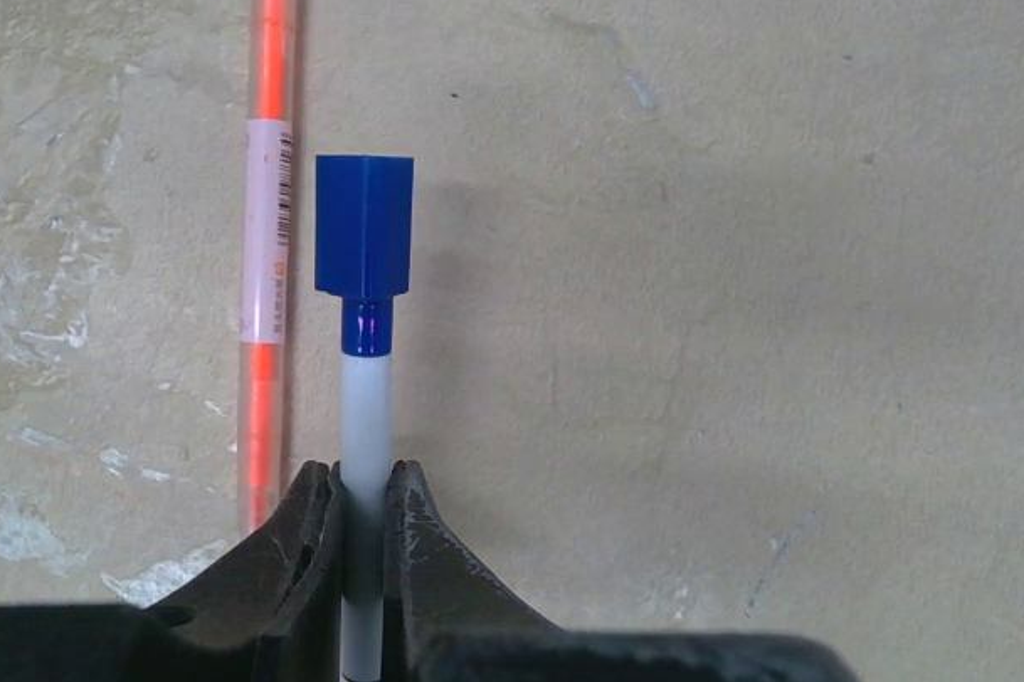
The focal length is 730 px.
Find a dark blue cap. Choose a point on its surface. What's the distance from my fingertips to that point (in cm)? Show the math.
Where the fingertips would meet: at (372, 474), depth ≈ 14.8 cm
Dark blue cap: at (360, 182), depth ≈ 11.3 cm
Forward = object depth - fingertip depth = 11.3 - 14.8 = -3.5 cm
Right of the fingertips ≈ 0.0 cm
Down from the fingertips ≈ -5.1 cm
Straight-line distance = √(forward² + right² + down²) = √((-3.5)² + 0.0² + (-5.1)²) = 6.2 cm
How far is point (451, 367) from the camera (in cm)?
16.7
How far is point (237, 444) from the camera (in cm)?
16.9
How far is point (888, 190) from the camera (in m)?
0.161
